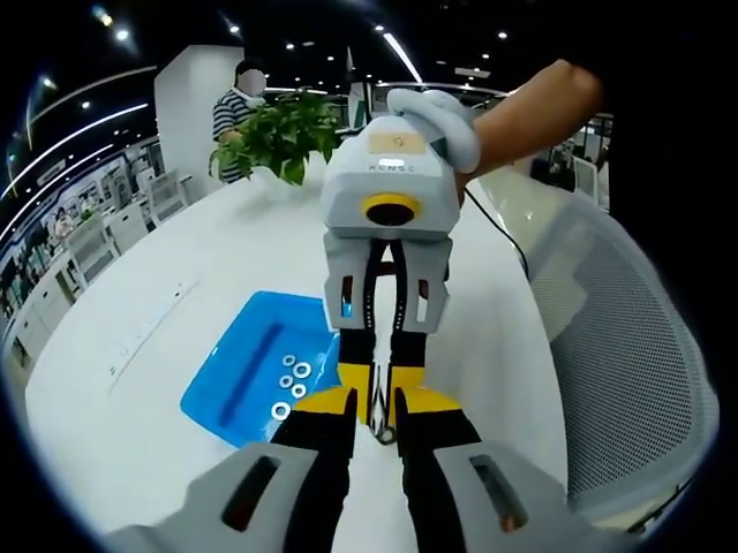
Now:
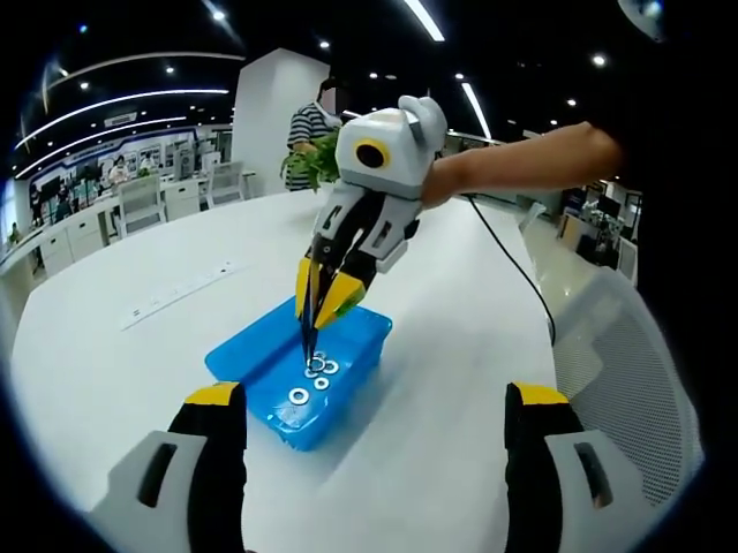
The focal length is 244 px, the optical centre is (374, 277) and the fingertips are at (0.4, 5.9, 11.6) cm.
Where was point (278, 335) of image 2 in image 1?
[245, 349]
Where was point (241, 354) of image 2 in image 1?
[212, 385]
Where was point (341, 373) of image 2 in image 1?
[316, 374]
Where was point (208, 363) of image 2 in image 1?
[183, 407]
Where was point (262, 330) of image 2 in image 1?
[224, 353]
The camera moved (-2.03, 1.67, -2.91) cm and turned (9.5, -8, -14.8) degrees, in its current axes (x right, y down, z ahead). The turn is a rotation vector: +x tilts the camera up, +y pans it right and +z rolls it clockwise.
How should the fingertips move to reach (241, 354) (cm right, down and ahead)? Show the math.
Same point in image 1: (212, 385)
Lens distortion: too large to triangulate
Estimated depth ≈ 21.6 cm
Right of the camera ≈ -13.7 cm
Down from the camera ≈ 7.9 cm
Offset = (right, down, depth) − fingertips = (-13.7, 7.9, 21.6) − (0.4, 5.9, 11.6) = (-14.1, 2.0, 10.0) cm
Between the fingers? no
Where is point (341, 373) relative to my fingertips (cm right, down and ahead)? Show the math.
Same point in image 1: (316, 374)
Lens distortion: small
Corrected for the turn = (316, 374) rotated by (-9.5, 8, 14.8) degrees = (319, 405)
Shift in y = 405 − 373 = 32 px
Pixels from centre = 405 − 277 = 128 px
Depth = (focal length × move down − pixels from centre × move ahead) ÷ shift = (244 × 1.67 − 128 × (-2.91)) ÷ 32 = (407.48 − (-372.48)) ÷ 32 = 779.96 ÷ 32 = 24.4 cm
Right of the camera ≈ -3.4 cm
Down from the camera ≈ 10.2 cm
Offset = (right, down, depth) − fingertips = (-3.4, 10.2, 24.4) − (0.4, 5.9, 11.6) = (-3.8, 4.3, 12.8) cm
Between the fingers? no
